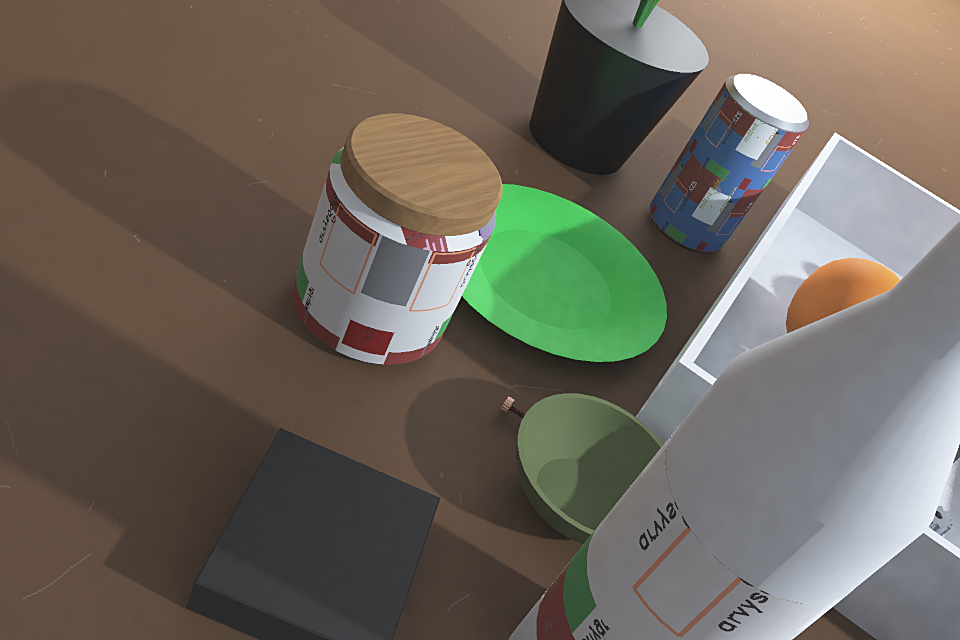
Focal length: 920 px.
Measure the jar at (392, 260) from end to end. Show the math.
Physical span: about 13.1 cm
Edge pixels: (361, 359), (436, 122)
Span in pixels = sqrt((436 - 361)^2 + (359 - 122)^2) = 249 px
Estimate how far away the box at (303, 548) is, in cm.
38.3
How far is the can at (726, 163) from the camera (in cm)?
64.9
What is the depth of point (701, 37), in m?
1.04
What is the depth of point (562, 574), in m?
0.37
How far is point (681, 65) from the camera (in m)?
0.67
